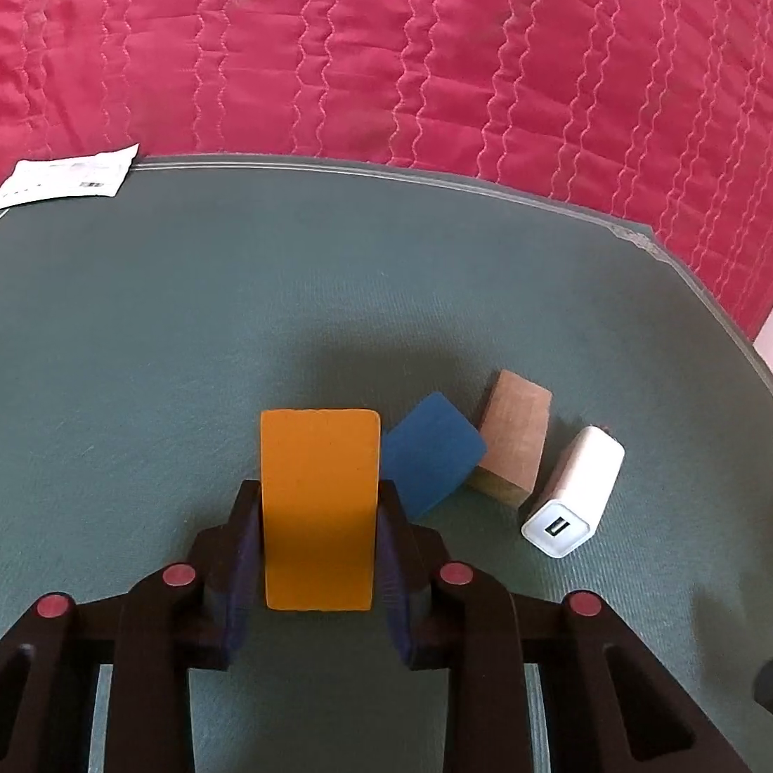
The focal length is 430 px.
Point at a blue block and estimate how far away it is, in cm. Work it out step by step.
Location: (433, 448)
Opposite edges: (397, 424), (456, 488)
Span in the image = sqrt((456 - 397)**2 + (488 - 424)**2) = 87 px
True span ~ 3.1 cm
Depth = focal length * true span / span in the image = 430 * 3.1 / 87 = 15.3 cm
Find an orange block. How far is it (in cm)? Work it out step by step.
Location: (317, 455)
Opposite edges: (262, 510), (376, 510)
Span in the image = 376 - 262 = 114 px
True span ~ 2.9 cm
Depth = focal length * true span / span in the image = 430 * 2.9 / 114 = 10.9 cm
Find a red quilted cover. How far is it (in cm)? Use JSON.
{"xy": [282, 29], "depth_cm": 31.0}
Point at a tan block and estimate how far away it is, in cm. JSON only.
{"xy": [516, 419], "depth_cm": 16.4}
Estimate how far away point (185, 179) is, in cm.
33.3
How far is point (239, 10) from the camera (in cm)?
29.2
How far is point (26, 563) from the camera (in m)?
0.11
